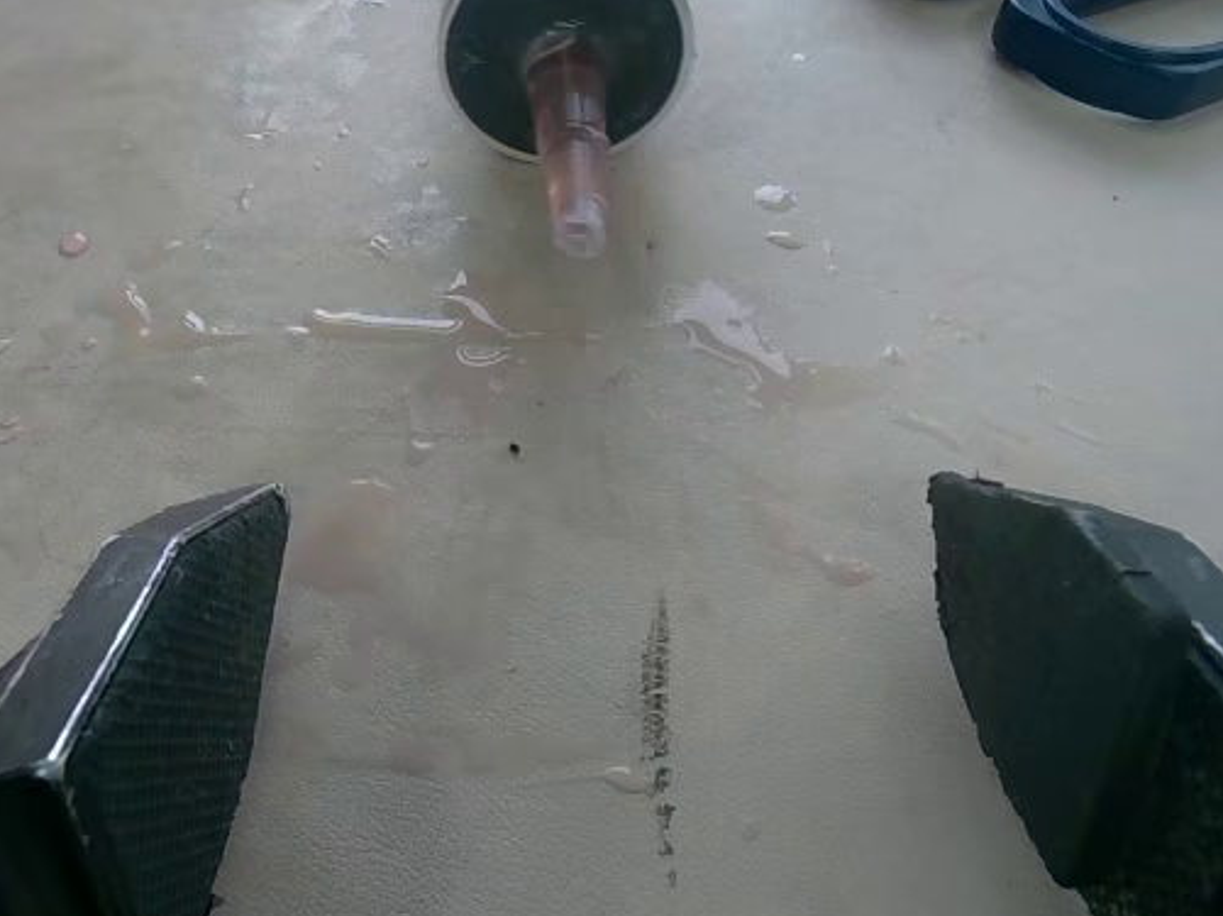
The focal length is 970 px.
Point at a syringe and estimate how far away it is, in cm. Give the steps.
Location: (567, 10)
Opposite edges: (443, 67), (684, 67)
Span in the image = 684 − 443 = 241 px
Real span ≈ 3.3 cm
Depth = focal length × real span / span in the image = 970 × 3.3 / 241 = 13.3 cm
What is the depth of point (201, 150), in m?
0.155
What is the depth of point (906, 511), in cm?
11.2
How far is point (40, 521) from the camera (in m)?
0.119
